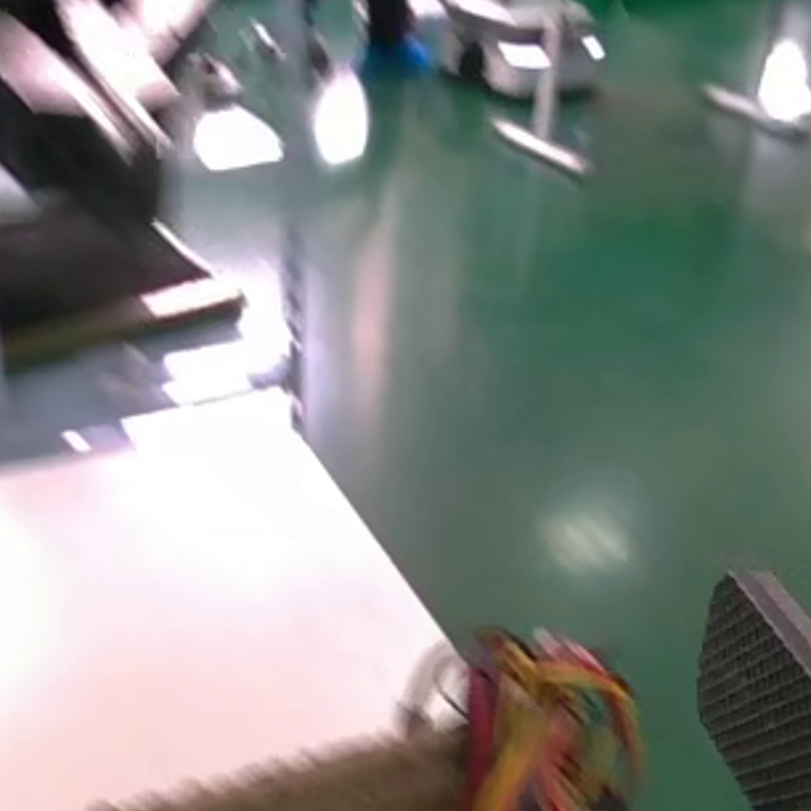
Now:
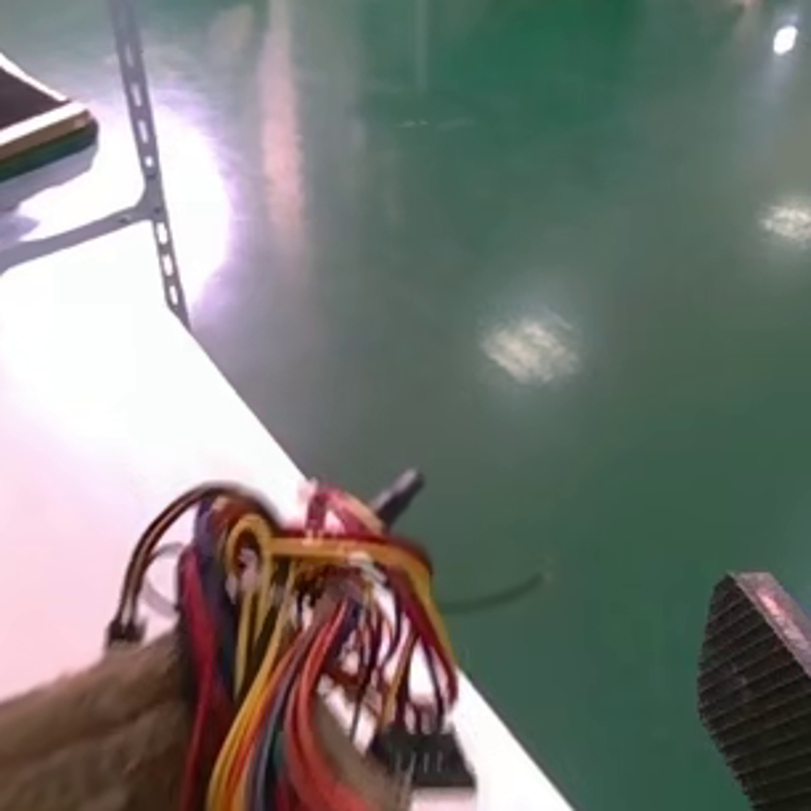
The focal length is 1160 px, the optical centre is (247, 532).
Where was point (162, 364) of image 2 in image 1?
[325, 520]
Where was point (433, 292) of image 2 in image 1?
[520, 478]
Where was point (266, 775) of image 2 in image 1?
[525, 809]
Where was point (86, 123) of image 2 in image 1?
[235, 295]
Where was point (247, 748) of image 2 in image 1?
[515, 792]
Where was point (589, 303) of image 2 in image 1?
[656, 504]
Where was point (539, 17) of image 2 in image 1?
[636, 240]
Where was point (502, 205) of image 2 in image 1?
[589, 407]
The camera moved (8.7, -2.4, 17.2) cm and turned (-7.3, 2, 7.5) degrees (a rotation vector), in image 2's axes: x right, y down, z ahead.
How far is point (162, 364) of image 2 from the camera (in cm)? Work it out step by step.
In image 1: (325, 520)
Lens distortion: small
Corrected for the turn = (325, 520) rotated by (7.3, -2, -7.5) degrees = (273, 364)
Disparity in x = 273 - 162 = 111 px
Pixels from centre = 273 - 247 = 26 px
Depth = (focal length * move right - pixels from centre * move ahead) / disparity = (1160 * 8.7 - 26 * 17.2) / 111 = (10092 - 447.2) / 111 = 9644.8 / 111 = 86.9 cm
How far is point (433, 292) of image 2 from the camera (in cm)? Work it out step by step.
In image 1: (520, 478)
Lens distortion: small
Corrected for the turn = (520, 478) rotated by (7.3, -2, -7.5) degrees = (463, 296)
Disparity in x = 463 - 433 = 30 px
Pixels from centre = 463 - 247 = 216 px
Depth = (focal length * move right - pixels from centre * move ahead) / disparity = (1160 * 8.7 - 216 * 17.2) / 30 = (10092 - 3715.2) / 30 = 6376.8 / 30 = 212.6 cm
